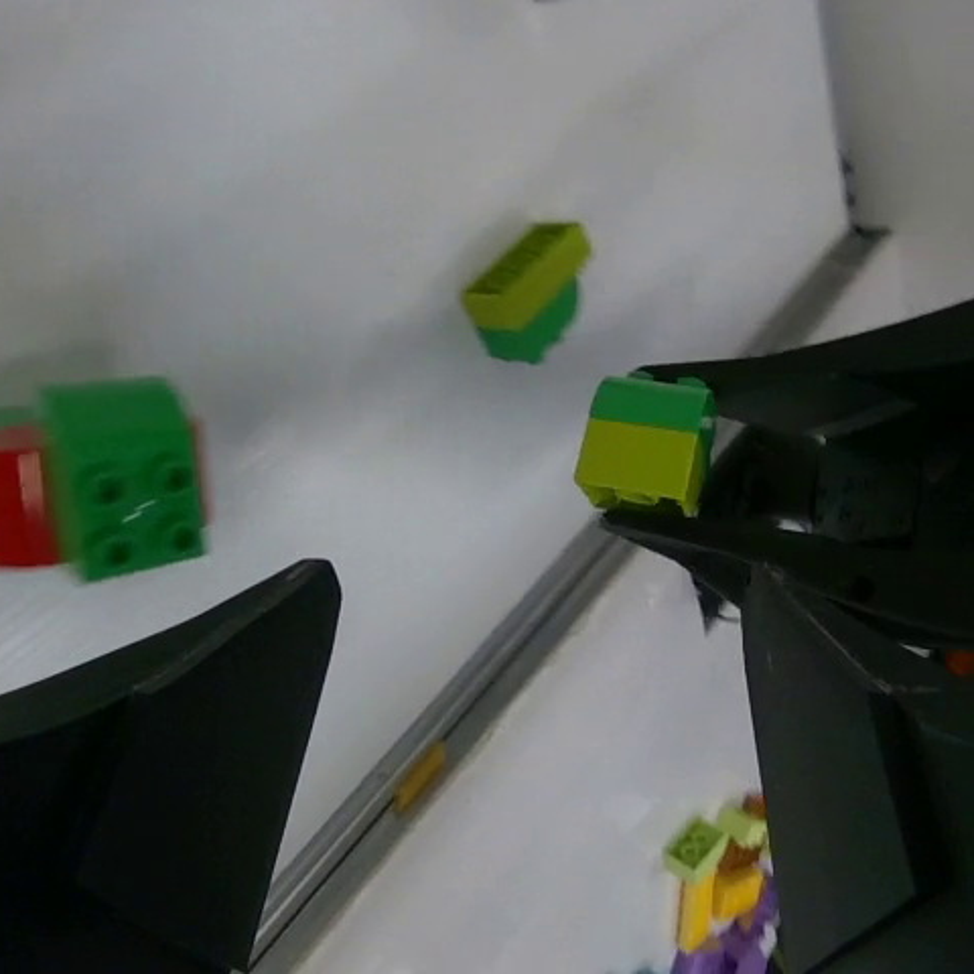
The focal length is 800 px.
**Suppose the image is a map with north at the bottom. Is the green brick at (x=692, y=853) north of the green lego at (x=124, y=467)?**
Yes.

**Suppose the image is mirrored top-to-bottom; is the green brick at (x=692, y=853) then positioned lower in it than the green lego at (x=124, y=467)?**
No.

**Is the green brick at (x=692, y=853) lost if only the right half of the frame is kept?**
No.

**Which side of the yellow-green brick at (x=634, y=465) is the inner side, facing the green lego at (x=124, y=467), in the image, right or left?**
Left.

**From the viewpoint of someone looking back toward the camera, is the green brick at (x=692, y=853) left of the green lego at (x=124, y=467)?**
Yes.

